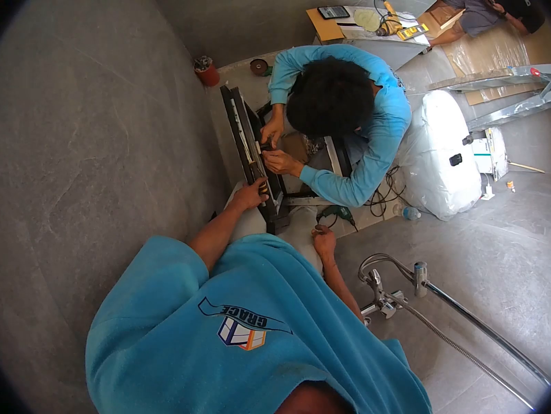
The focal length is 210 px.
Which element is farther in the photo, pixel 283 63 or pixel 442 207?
pixel 442 207

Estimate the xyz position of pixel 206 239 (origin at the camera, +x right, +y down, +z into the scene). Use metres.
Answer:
(-0.127, 0.060, 0.373)

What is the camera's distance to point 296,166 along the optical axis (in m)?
0.706

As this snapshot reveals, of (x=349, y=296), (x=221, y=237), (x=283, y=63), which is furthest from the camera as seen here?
(x=283, y=63)

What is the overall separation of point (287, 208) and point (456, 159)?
0.995 m

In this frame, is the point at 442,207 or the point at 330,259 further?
the point at 442,207

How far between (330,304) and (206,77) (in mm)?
1246

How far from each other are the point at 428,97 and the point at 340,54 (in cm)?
65.3

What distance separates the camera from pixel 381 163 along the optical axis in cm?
58.8

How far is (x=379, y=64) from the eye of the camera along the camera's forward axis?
501 millimetres

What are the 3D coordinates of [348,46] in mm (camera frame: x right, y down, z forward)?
(234, -521, 510)

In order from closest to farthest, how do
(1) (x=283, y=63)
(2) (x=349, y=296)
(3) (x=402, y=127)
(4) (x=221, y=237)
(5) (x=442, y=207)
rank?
1. (4) (x=221, y=237)
2. (2) (x=349, y=296)
3. (3) (x=402, y=127)
4. (1) (x=283, y=63)
5. (5) (x=442, y=207)

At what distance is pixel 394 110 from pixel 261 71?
0.888 m

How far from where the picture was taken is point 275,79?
0.682m

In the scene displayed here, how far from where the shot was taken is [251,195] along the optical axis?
22.89 inches

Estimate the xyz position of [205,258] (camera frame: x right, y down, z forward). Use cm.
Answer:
(-12.5, 9.2, 35.6)

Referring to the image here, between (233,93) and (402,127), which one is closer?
(402,127)

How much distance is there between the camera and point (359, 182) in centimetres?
64.2

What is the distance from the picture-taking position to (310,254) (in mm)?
570

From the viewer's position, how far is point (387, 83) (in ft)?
1.701

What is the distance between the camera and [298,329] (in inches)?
8.96

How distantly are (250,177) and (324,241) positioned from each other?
313 millimetres

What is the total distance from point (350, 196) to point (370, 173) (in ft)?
0.337
